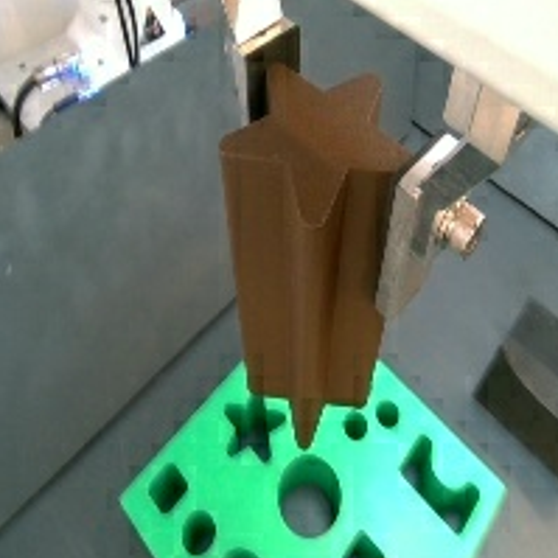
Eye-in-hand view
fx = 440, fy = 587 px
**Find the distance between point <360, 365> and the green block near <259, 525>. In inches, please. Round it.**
9 inches

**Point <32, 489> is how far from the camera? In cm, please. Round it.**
40 centimeters

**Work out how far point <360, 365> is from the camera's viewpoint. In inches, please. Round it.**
7 inches

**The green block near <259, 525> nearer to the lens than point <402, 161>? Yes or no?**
no

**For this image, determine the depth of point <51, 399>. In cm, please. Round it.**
41 centimeters

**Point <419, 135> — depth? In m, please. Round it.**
0.68 meters

